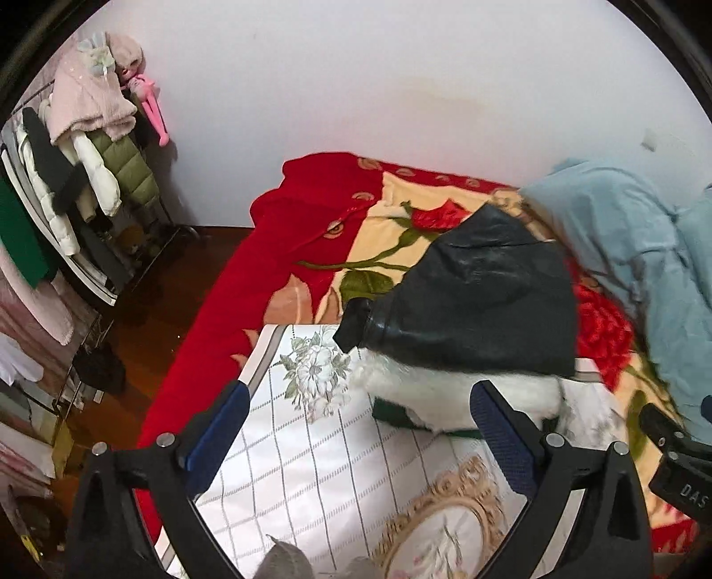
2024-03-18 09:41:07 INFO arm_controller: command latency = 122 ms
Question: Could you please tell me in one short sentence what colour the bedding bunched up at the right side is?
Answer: The bedding on the right is light blue.

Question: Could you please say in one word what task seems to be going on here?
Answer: Folding

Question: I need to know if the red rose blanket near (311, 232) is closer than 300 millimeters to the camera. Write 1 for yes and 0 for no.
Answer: 0

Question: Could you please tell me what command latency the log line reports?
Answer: 122 ms

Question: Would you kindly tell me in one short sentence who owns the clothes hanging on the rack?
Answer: I'm afraid I can't tell from the photo who owns them.

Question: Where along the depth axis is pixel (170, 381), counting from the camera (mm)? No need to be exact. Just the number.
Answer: 409

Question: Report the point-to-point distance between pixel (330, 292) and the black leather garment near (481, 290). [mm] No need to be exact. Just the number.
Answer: 308

